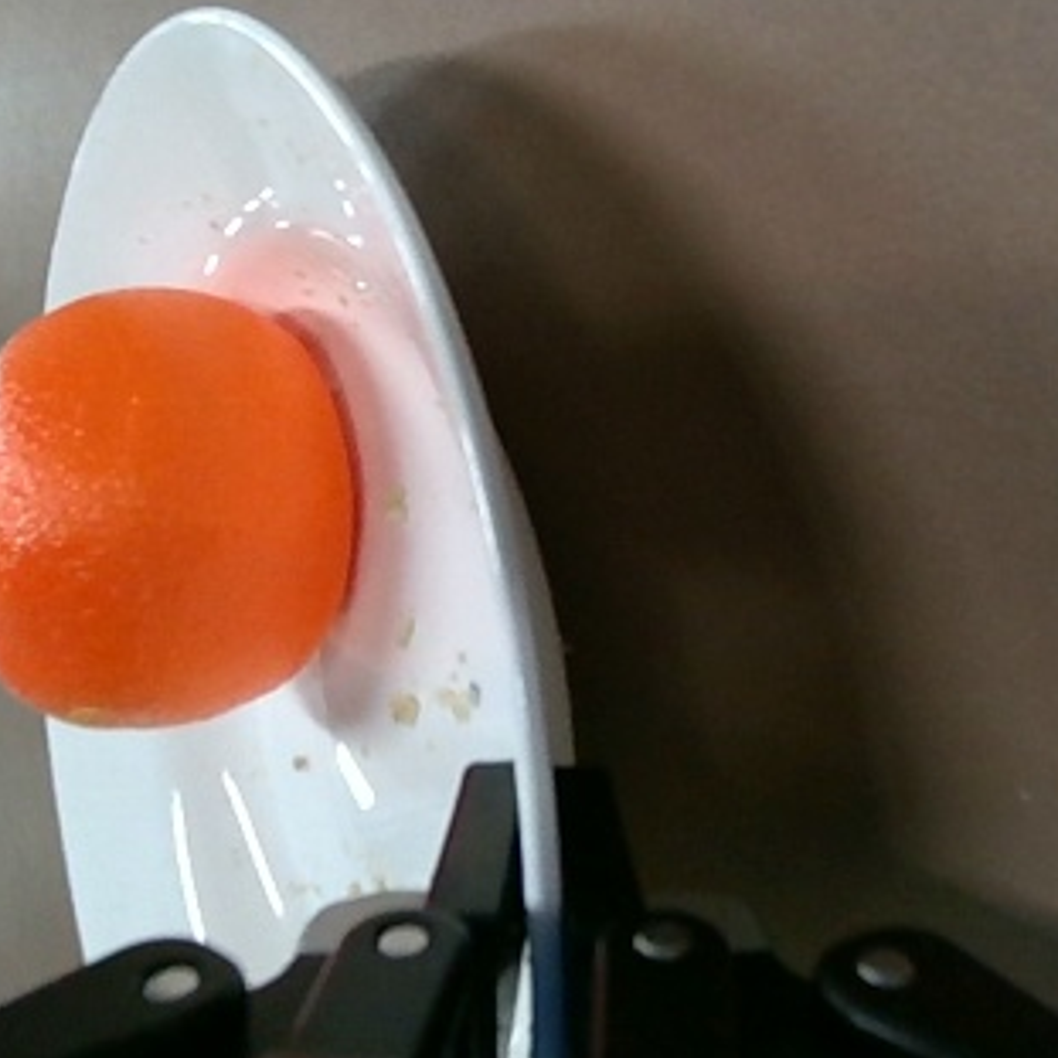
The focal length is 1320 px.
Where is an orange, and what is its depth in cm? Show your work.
Position in the image: (151, 481)
Edges: (151, 290), (151, 722)
Span in the image = 722 − 290 = 432 px
Physical span ≈ 6.9 cm
Distance = focal length × physical span ÷ span in the image = 1320 × 6.9 ÷ 432 = 21.1 cm
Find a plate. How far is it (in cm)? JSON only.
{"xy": [236, 178], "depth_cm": 22.1}
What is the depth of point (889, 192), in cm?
14.1
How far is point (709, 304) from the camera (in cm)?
16.4
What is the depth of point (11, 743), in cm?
51.6
